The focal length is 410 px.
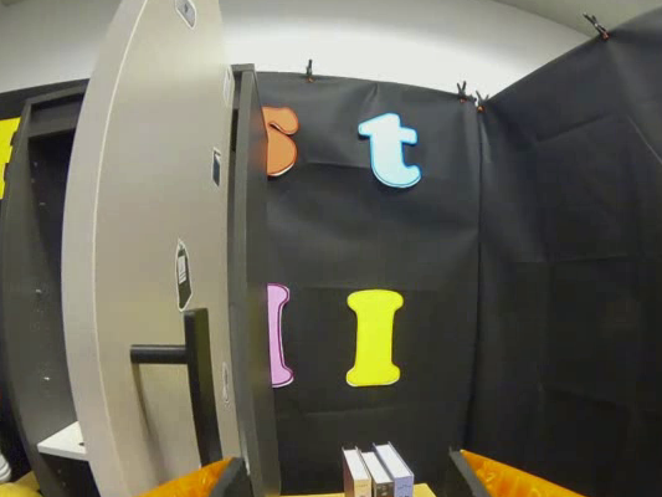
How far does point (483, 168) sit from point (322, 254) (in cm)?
57.7

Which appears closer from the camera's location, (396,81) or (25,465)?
(25,465)

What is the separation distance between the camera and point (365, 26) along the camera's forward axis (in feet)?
3.882

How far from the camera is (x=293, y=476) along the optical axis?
35.34 inches

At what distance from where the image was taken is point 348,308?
997 millimetres

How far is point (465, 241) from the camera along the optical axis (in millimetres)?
1084

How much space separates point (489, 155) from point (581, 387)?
0.776 metres

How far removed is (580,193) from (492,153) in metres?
0.384

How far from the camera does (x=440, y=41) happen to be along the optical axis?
1.231m

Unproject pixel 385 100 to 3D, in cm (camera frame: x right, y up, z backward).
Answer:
(15.9, 50.5, -111.0)

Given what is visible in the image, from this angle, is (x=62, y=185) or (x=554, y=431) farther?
(x=554, y=431)

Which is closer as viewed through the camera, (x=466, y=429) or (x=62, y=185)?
(x=62, y=185)

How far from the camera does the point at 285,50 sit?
1104 mm

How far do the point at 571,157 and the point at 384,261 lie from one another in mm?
563

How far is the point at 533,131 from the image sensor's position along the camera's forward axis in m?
0.915

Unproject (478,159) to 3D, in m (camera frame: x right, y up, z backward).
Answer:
(0.448, 0.315, -1.138)

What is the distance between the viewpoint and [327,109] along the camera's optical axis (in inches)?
41.71

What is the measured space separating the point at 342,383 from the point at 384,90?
959mm

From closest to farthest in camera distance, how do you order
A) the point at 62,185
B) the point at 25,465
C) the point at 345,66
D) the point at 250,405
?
the point at 250,405 → the point at 62,185 → the point at 25,465 → the point at 345,66

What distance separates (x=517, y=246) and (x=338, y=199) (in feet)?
1.607

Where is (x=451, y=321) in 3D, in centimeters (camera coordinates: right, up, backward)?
(33.3, -22.4, -104.6)

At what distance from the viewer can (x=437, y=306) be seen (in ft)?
3.428

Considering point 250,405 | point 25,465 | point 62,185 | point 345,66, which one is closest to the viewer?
point 250,405
